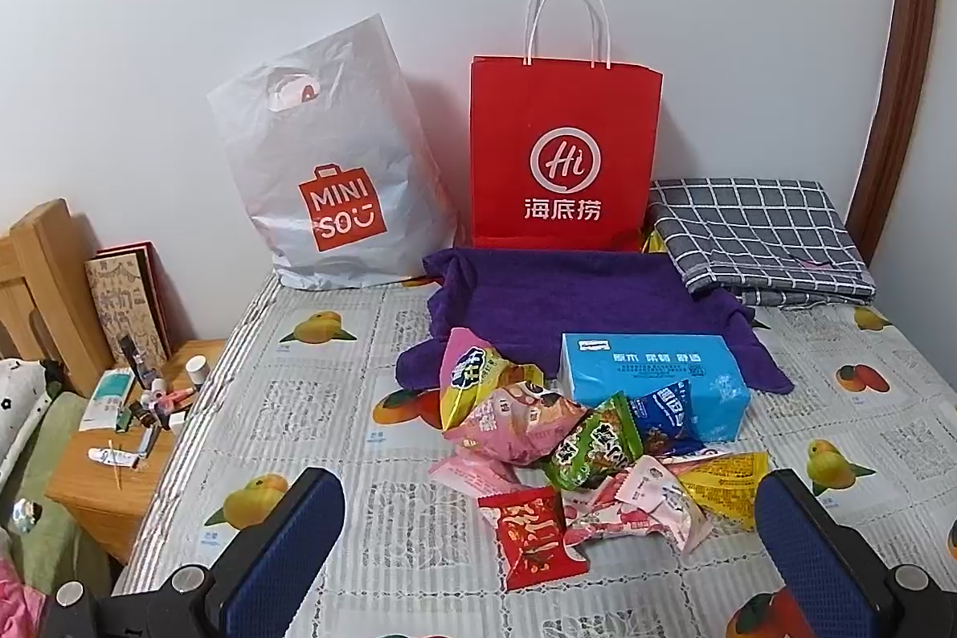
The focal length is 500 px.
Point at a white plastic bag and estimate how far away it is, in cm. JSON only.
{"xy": [327, 160], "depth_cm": 48.2}
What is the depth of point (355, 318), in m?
0.534
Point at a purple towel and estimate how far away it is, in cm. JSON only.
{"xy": [560, 300], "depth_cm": 58.5}
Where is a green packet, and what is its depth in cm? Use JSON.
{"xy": [592, 445], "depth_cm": 35.5}
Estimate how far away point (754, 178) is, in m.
0.730
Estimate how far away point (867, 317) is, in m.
0.620
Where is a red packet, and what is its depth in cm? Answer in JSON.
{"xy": [532, 537], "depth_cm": 30.3}
